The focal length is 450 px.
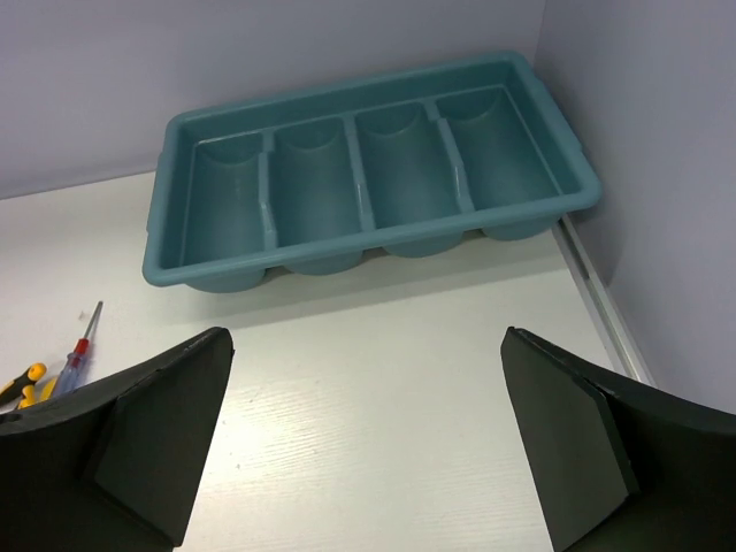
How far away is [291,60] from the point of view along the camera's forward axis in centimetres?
64.0

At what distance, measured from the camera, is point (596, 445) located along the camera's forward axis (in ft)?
0.285

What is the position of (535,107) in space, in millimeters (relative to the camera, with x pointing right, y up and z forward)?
(216, 210, 569)

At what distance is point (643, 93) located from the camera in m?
0.443

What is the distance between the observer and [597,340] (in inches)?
18.99

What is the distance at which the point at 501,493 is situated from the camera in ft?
1.358

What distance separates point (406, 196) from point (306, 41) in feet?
0.839

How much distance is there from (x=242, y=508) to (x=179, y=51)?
572 millimetres

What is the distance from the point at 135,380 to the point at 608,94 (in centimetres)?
56.3

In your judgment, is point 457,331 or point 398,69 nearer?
point 457,331

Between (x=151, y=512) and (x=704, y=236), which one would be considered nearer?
(x=151, y=512)

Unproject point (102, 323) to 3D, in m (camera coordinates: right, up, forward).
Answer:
(-0.335, -0.064, 0.576)

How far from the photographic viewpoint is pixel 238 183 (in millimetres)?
667

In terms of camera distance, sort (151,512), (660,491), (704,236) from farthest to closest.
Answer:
(704,236)
(151,512)
(660,491)

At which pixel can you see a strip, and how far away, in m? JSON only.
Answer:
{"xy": [599, 299], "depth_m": 0.523}

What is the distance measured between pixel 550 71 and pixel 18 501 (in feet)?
2.382

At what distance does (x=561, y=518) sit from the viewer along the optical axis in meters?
0.104

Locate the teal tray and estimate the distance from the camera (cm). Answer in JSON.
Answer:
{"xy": [230, 276], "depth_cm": 51.9}

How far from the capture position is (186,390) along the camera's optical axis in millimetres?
115
